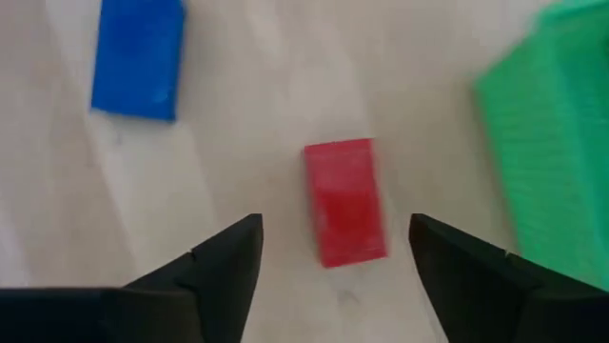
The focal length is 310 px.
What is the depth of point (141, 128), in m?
0.16
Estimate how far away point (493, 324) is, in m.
0.07
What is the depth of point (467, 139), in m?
0.18
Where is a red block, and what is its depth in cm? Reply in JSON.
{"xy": [346, 201], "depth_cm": 15.3}
